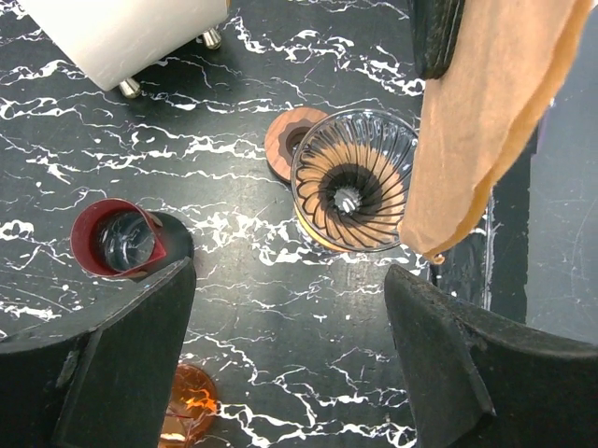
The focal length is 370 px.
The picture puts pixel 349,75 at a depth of 0.50 meters.
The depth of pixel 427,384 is 0.10 meters.
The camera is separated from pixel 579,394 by 0.05 meters.
